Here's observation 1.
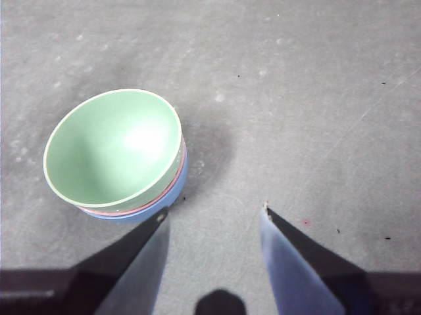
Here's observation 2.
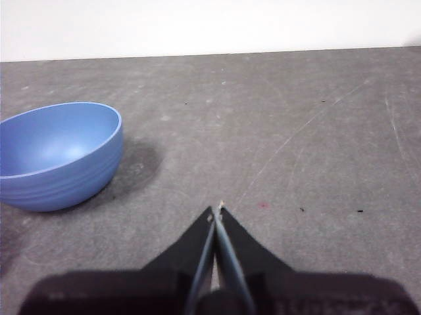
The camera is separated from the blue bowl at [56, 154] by 36.3cm.
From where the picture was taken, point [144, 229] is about 28.1cm away.
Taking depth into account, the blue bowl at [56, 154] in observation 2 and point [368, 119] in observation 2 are 41.5cm apart.
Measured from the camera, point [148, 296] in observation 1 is 10.0cm away.
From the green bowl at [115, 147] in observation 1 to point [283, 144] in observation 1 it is 20.7cm.
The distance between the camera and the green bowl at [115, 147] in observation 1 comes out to 35.9cm.
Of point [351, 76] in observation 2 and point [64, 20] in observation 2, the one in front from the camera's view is point [351, 76] in observation 2.
